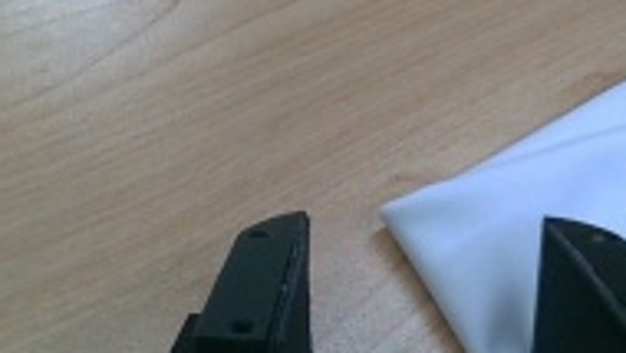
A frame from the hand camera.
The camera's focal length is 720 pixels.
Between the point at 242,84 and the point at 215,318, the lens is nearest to the point at 215,318.
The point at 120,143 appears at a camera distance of 5.1 in.
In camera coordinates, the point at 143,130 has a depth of 5.2 in.
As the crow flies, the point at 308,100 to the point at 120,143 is 1.4 in.
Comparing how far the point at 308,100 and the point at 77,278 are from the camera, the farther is the point at 308,100.
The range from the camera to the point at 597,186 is 4.4 in.
